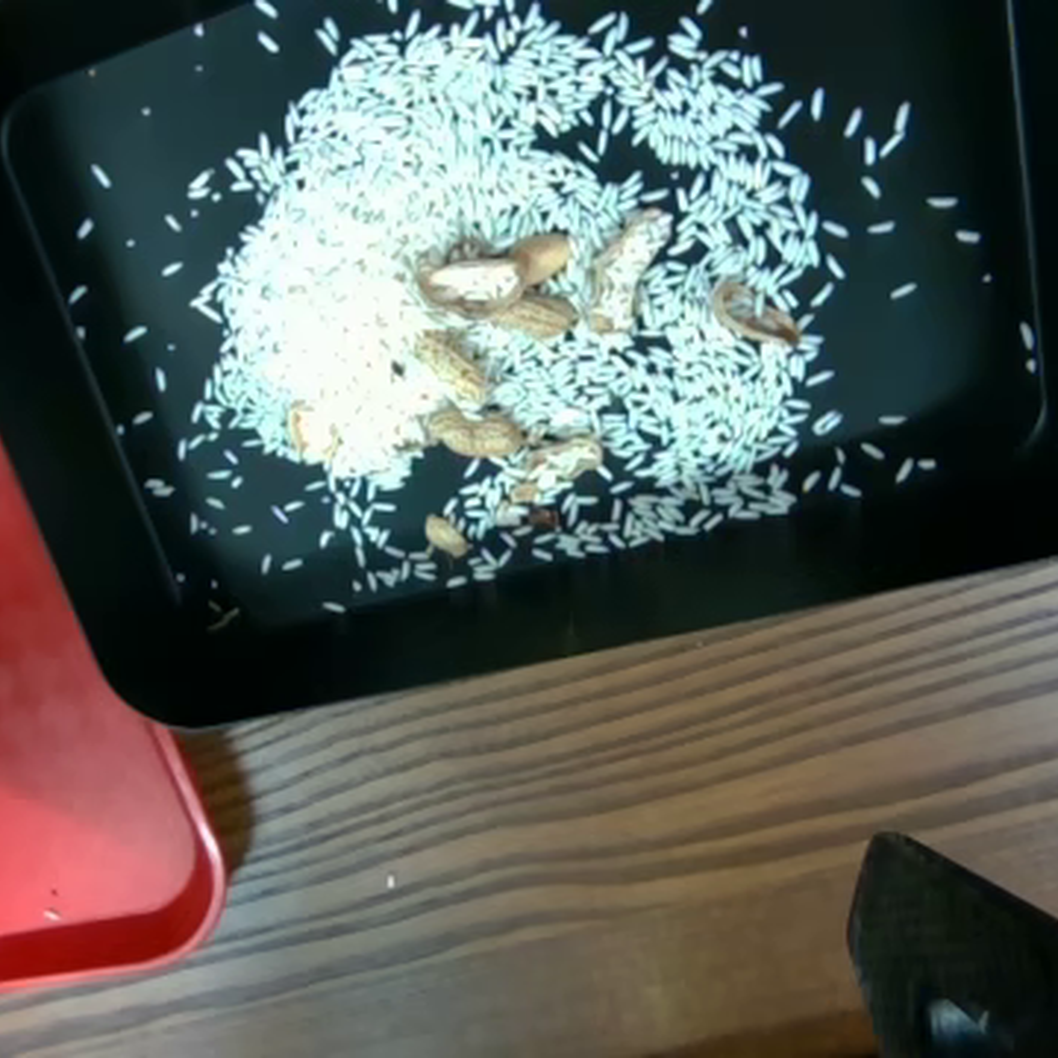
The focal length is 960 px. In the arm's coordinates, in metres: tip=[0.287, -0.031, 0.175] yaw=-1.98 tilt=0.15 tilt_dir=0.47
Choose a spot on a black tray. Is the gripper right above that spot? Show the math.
Black tray: pixel (1038, 77)
Spot straight below the gripper: (472, 444)
Error right in the picture ≈ 0.125 m
Error up in the picture ≈ 0.090 m
Picture right, in the arm's axes = (cos(yaw), sin(yaw)) = (cos(-1.98), sin(-1.98)) = (-0.398, -0.917)
Picture up, in the arm's axes = (-sin(yaw), cos(yaw)) = (0.917, -0.398)
Move = error right * picture right + error up * picture up = 0.125 * (-0.398, -0.917) + 0.090 * (0.917, -0.398) = (0.033, -0.150) m
Target = tip + move = (0.287, -0.031) + (0.033, -0.150) = (0.320, -0.181) m
Distance to move = sqrt(0.033^2 + (-0.150)^2) = 0.154 m
Lined up (within 0.02 m)? 0.154 >= 0.02, so no
